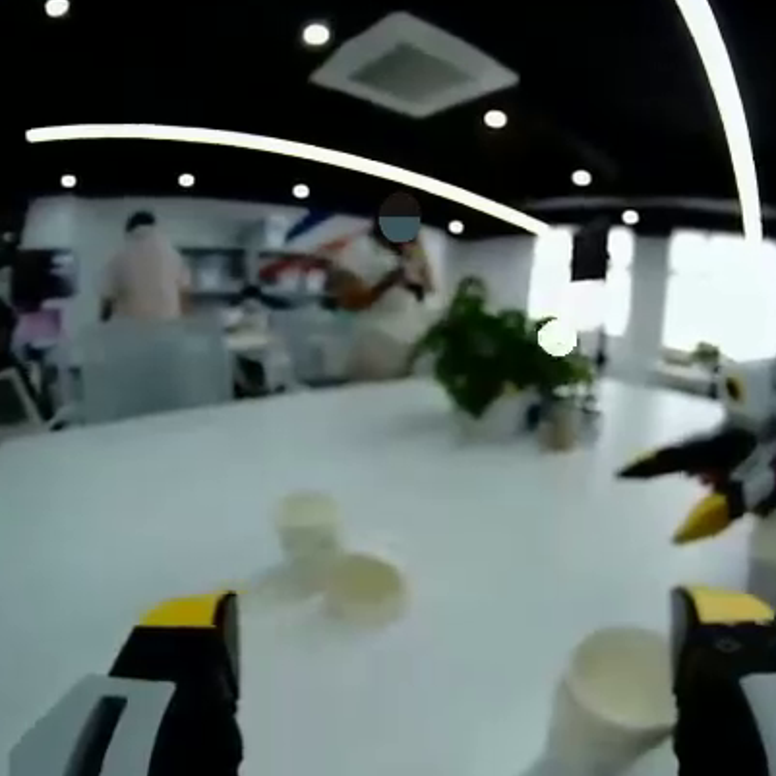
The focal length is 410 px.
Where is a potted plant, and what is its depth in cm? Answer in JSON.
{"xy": [496, 353], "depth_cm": 79.2}
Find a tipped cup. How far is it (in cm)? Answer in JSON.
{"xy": [364, 585], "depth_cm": 32.6}
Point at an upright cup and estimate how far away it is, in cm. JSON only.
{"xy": [306, 527], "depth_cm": 34.1}
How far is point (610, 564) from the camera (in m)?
0.436
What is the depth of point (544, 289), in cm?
555.6
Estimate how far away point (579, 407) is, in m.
0.838
